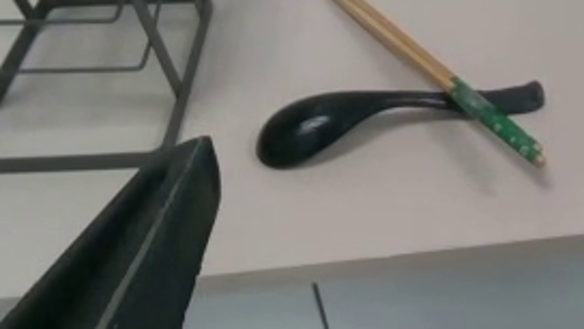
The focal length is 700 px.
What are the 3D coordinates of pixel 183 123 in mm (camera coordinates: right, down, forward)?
(-60, -23, 424)

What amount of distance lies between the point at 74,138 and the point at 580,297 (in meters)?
0.310

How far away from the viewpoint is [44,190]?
0.407m

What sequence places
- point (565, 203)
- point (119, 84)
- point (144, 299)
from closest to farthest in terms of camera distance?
1. point (144, 299)
2. point (565, 203)
3. point (119, 84)

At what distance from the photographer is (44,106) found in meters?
0.452

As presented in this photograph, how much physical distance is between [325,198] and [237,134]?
7.2 cm

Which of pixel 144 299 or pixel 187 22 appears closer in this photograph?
pixel 144 299

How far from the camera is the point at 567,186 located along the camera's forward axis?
0.348 m

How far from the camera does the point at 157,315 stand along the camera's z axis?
0.333 feet

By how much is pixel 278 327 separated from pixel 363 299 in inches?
2.24

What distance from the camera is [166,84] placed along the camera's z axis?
448 millimetres

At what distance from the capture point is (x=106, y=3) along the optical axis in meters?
0.515

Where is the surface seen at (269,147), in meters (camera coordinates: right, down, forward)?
(-0.010, -0.009, 0.381)

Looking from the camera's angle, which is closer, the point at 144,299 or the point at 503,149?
the point at 144,299

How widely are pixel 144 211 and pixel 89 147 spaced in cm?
32.7

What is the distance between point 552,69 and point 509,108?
5.0 cm

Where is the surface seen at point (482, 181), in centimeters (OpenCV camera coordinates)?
(10.0, 0.9, 36.0)

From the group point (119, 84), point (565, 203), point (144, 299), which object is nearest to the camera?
point (144, 299)

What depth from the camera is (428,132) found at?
1.275 feet

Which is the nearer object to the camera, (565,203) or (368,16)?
(565,203)

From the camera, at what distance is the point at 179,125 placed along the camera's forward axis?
418 mm

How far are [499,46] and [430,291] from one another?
6.41 inches

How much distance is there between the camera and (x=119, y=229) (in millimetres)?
105
